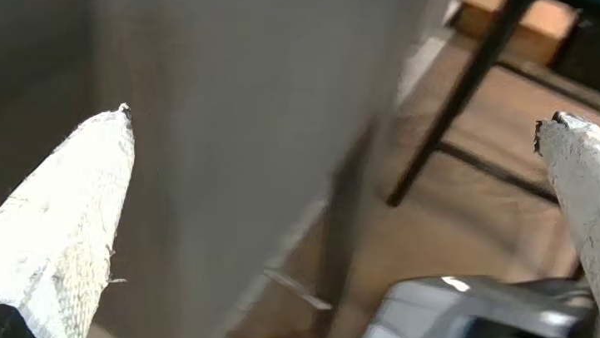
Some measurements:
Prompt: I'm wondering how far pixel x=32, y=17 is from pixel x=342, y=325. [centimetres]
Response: The direct distance between pixel x=342, y=325 and pixel x=32, y=17 works out to 70.6cm.

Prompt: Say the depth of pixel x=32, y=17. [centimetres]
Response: Relative to the camera, pixel x=32, y=17 sits at a depth of 48.4cm.

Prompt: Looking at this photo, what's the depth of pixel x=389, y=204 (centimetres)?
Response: From the viewpoint of this photo, pixel x=389, y=204 is 117.8cm away.

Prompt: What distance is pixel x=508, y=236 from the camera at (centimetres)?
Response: From the lens, pixel x=508, y=236 is about 116.8cm away.

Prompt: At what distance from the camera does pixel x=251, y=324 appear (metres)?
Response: Relative to the camera, pixel x=251, y=324 sits at a depth of 0.934m.

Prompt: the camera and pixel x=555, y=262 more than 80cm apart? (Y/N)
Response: Y

